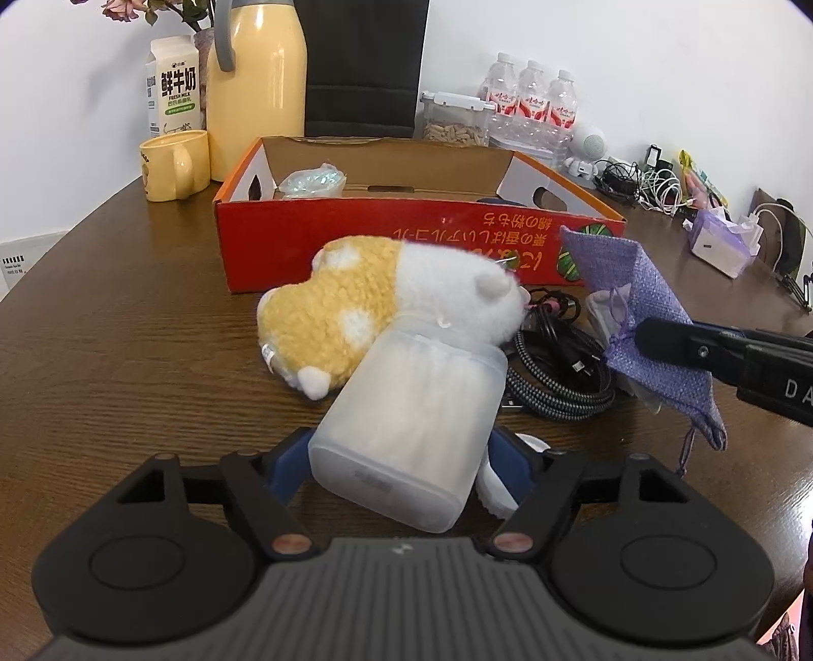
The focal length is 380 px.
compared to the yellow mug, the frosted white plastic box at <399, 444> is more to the right in this shot.
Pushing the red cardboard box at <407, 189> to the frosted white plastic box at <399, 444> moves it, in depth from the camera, closer
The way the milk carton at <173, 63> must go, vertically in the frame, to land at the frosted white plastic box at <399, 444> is down.
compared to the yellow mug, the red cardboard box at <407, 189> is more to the right in this shot.
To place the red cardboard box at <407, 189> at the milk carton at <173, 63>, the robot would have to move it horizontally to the left in the image.
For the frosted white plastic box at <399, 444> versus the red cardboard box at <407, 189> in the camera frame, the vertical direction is down.
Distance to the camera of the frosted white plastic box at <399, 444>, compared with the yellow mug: closer.
